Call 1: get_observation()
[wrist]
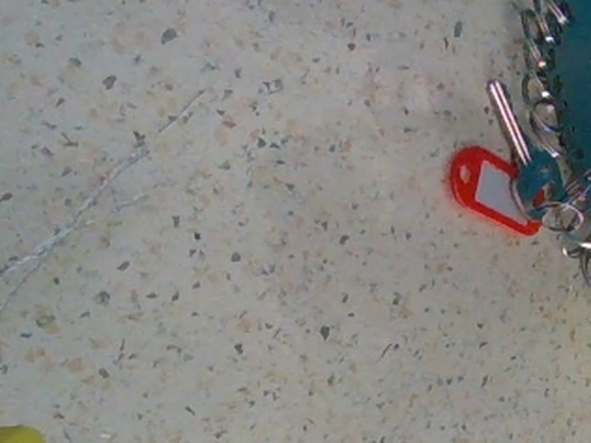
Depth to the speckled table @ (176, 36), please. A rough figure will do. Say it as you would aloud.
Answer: nineteen centimetres
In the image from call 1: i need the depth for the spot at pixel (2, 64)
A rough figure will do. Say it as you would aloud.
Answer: seventeen centimetres
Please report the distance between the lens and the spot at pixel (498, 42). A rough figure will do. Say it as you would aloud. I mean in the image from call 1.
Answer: twenty-four centimetres
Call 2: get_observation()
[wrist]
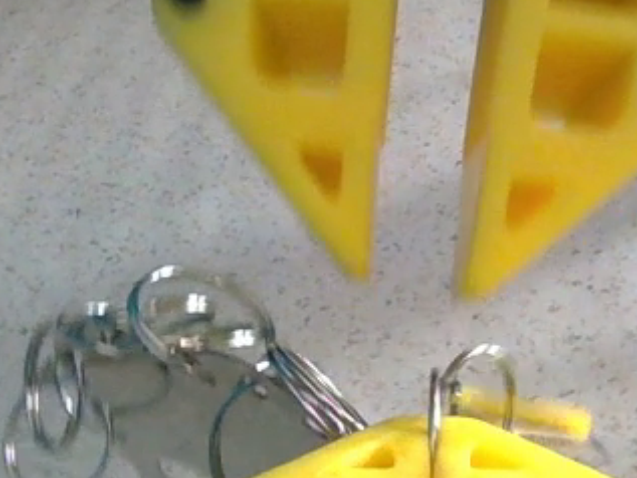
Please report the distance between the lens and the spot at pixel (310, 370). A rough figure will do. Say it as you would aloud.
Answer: thirty-four centimetres
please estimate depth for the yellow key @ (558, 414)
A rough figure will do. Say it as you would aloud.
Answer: thirty-one centimetres
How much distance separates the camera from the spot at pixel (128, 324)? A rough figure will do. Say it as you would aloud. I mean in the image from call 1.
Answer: twenty centimetres
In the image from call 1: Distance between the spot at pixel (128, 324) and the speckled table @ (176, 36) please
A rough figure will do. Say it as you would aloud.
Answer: seven centimetres
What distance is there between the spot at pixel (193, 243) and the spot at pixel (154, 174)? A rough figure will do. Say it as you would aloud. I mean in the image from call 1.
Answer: two centimetres
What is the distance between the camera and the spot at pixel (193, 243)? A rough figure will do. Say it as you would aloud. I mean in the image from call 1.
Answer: twenty centimetres
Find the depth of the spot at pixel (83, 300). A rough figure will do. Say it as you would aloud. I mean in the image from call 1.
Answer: nineteen centimetres
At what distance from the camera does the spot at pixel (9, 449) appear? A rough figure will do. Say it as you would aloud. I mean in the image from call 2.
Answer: thirty-five centimetres
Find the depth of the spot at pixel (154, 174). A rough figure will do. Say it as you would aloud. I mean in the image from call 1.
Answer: nineteen centimetres
